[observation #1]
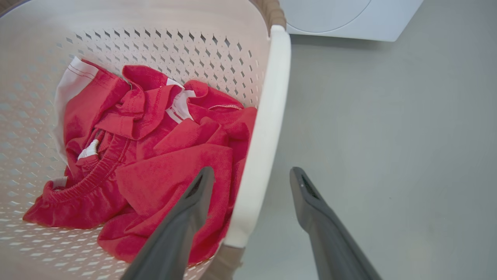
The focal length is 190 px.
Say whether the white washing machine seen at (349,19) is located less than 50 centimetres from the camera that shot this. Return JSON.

{"result": true}

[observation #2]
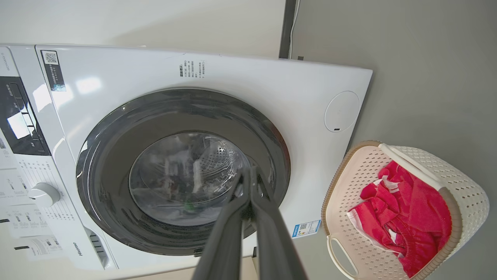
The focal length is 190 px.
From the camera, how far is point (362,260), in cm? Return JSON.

{"result_cm": 42}

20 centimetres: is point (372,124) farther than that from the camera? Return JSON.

{"result": true}

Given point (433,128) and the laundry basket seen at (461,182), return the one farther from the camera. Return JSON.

{"result": "point (433,128)"}

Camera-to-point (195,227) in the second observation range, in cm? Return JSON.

{"result_cm": 55}

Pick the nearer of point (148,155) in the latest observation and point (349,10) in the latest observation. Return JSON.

{"result": "point (148,155) in the latest observation"}

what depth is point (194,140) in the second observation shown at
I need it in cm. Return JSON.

{"result_cm": 45}

